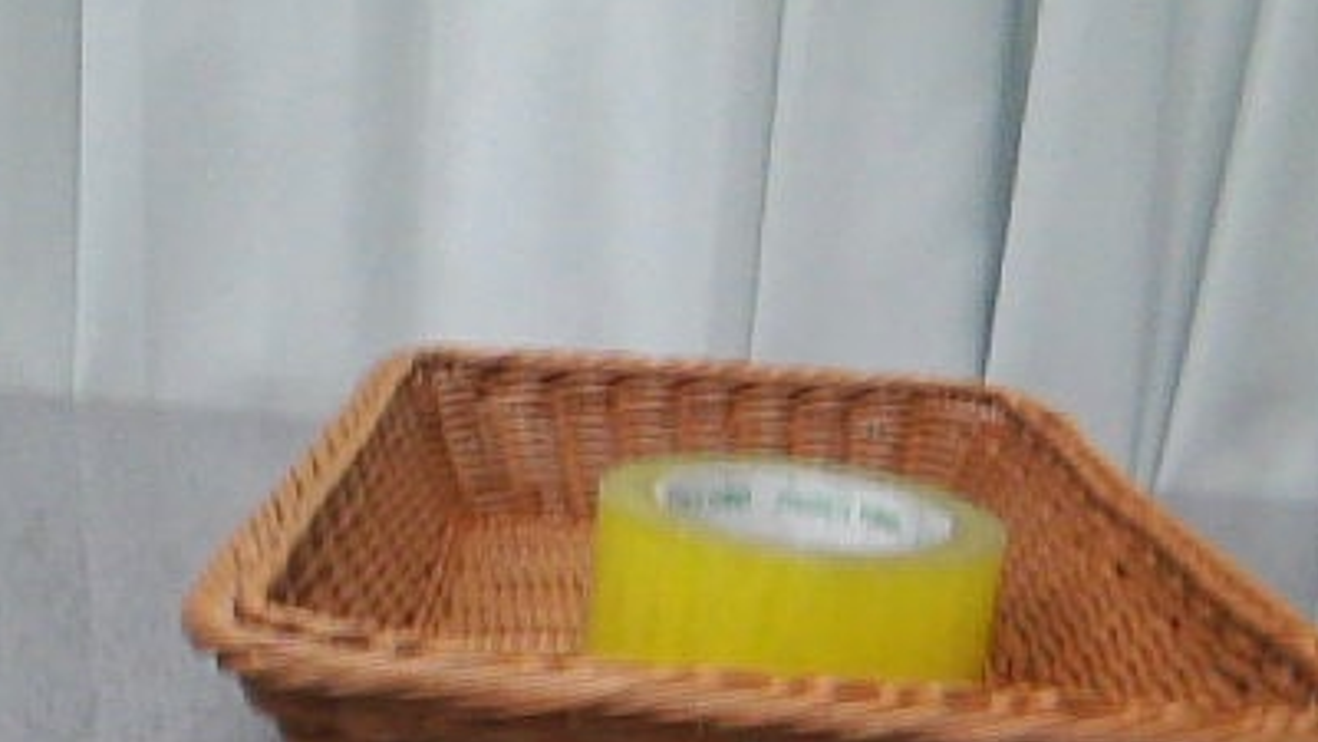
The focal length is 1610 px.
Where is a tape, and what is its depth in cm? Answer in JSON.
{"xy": [792, 568], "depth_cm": 38.8}
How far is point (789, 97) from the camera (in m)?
0.736
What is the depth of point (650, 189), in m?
0.753
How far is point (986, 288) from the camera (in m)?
0.776
